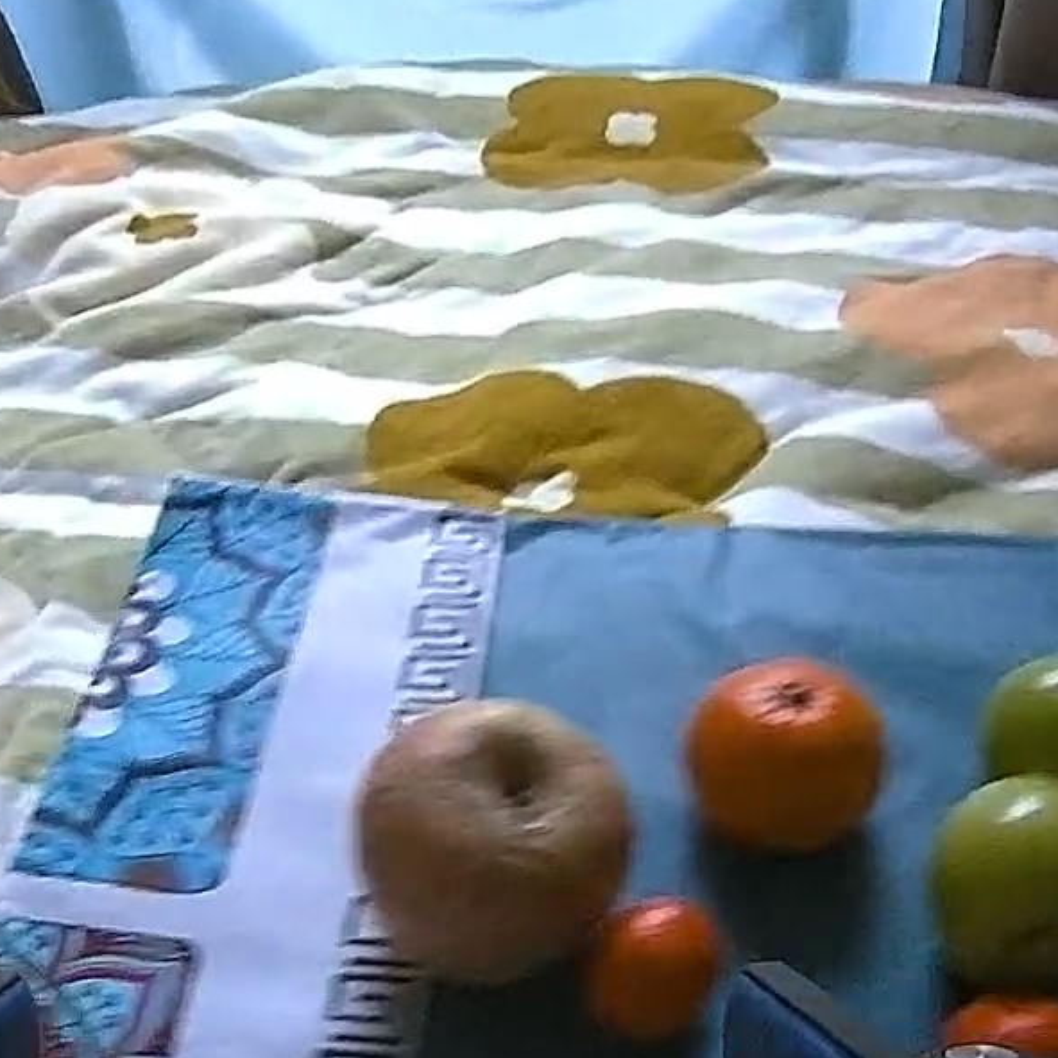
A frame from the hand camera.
### Please compute the straight-line distance between the green apple @ (1024,865) and the wrinkled brown apple @ (487,817). (in millimetres) Leave out the unit.
137

### Width across the wrinkled brown apple @ (487,817), please. (in millimetres) Leave out the unit.
66

